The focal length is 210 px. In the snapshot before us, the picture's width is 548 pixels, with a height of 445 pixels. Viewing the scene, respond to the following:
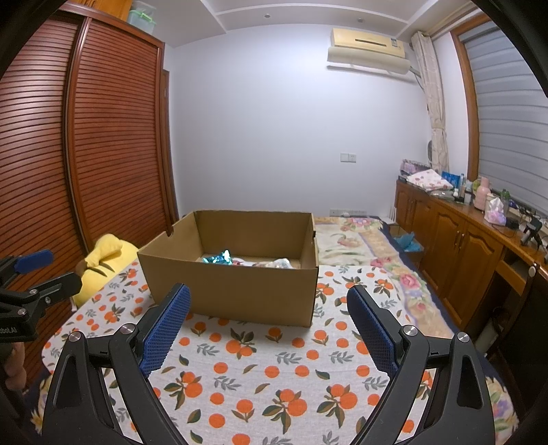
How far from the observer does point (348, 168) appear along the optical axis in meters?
2.014

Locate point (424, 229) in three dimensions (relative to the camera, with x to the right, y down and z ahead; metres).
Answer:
(1.330, 0.023, 1.439)

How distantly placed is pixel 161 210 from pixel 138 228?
0.852 ft

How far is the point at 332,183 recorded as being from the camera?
209.9cm

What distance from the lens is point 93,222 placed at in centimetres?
70.7

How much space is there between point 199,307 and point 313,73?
222.7 cm

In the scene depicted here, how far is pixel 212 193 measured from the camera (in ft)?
7.556

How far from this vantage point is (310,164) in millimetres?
2056

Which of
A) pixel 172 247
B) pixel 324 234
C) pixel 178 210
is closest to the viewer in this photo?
pixel 172 247

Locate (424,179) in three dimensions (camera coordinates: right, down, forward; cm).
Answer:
(137.6, -41.6, 145.2)

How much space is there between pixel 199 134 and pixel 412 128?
2332 mm

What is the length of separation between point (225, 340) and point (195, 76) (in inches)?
98.27

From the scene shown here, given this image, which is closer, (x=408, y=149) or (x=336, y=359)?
(x=336, y=359)

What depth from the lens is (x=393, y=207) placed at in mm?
2062

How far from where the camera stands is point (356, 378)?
215mm

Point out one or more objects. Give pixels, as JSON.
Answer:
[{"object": "pale packet", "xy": [279, 264]}]

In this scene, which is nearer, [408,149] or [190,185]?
[408,149]

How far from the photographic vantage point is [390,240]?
1166 mm
